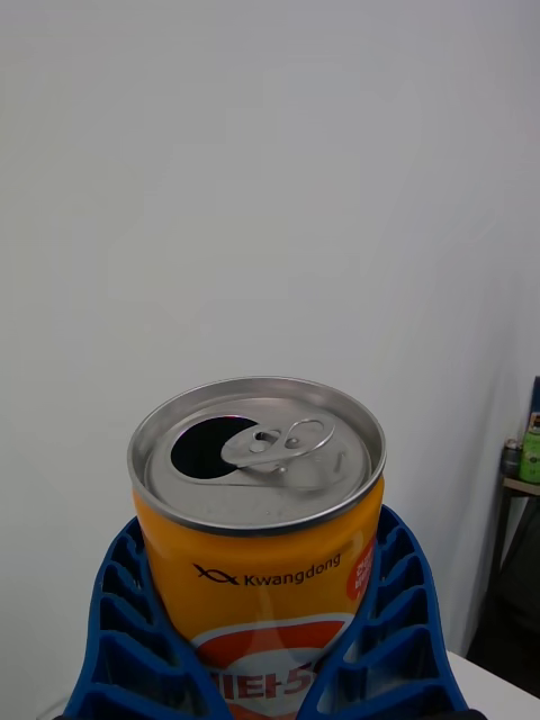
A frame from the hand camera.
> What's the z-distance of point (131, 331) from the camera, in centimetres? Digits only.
30.3
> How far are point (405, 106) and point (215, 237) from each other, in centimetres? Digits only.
31.6
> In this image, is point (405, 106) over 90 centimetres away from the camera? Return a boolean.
False
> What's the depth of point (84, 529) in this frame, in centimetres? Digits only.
30.3
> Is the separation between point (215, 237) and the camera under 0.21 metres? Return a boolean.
False
